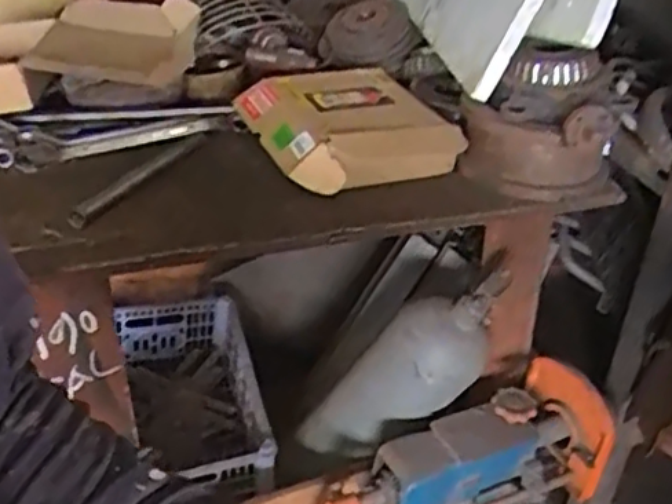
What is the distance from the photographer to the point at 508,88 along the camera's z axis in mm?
983

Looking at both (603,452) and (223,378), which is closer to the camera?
(603,452)

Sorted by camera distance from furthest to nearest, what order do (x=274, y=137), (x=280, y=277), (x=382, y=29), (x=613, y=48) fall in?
(x=280, y=277) > (x=382, y=29) > (x=613, y=48) > (x=274, y=137)

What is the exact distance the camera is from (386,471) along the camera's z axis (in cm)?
110.6

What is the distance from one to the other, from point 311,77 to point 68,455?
946 mm

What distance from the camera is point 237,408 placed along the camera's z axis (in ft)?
4.802

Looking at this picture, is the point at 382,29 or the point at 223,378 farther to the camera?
the point at 223,378

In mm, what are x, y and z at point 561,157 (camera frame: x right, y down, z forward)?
(292, -122, 981)

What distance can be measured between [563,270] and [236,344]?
2.199ft

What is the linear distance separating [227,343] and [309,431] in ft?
1.099

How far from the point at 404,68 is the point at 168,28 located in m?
0.401

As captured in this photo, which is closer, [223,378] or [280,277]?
[223,378]

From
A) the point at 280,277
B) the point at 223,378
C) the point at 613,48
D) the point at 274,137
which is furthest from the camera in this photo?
the point at 280,277

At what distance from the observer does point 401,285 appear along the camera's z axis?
1417 millimetres

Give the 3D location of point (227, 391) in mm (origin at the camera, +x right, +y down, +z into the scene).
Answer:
(-209, 271, 1499)

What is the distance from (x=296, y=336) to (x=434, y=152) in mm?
857

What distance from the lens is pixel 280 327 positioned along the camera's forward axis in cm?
181.7

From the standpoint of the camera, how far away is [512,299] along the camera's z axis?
1.140m

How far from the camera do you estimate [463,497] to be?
3.638 feet

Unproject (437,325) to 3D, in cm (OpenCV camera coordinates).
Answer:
(14.5, 10.5, 109.1)

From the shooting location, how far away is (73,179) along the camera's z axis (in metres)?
1.093

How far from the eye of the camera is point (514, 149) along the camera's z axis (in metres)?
1.010

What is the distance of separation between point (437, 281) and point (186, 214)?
1.459ft
